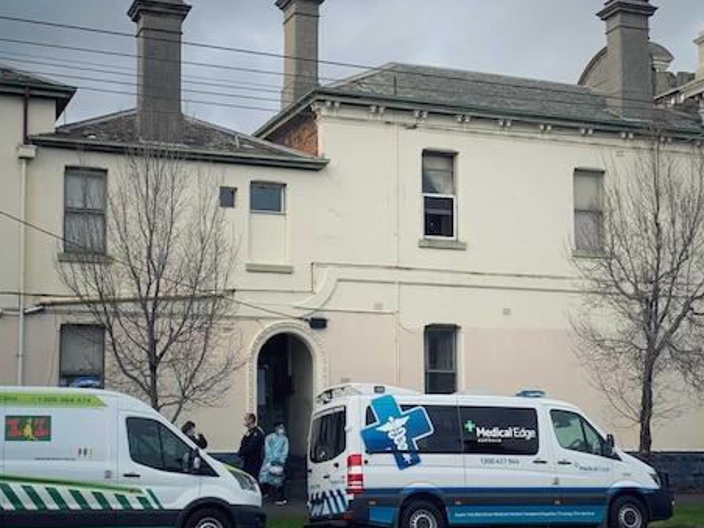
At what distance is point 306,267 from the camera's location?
89.0 ft

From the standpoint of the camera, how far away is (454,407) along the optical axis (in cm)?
1867

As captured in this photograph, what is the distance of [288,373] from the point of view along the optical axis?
28.6m

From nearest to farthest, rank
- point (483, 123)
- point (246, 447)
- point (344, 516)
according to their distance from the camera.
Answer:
point (344, 516) < point (246, 447) < point (483, 123)

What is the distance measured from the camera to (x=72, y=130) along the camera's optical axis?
85.1 ft

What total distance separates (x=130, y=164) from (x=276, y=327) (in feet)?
15.2

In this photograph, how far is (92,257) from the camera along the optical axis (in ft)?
80.3

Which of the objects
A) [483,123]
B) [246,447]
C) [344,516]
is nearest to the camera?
[344,516]

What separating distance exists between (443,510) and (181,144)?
11.0 metres

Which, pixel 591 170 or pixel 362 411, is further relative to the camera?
pixel 591 170

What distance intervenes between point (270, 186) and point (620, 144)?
919 centimetres

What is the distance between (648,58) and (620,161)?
12.5ft

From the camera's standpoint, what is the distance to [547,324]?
29255 mm

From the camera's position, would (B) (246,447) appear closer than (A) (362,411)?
No

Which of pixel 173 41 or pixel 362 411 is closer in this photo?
pixel 362 411

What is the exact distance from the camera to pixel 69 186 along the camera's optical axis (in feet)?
84.3

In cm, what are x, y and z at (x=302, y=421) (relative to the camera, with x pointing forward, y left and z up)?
(2810, 111, -356)

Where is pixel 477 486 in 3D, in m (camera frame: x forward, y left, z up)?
(18.44, -1.88, -3.35)

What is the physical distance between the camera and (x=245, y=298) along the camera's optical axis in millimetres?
26508

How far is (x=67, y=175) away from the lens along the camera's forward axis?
25.7 m

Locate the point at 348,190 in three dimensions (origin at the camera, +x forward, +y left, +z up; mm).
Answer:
(27771, 79, 1634)

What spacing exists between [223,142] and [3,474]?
39.5 feet

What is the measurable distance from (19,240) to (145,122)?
3.52 meters
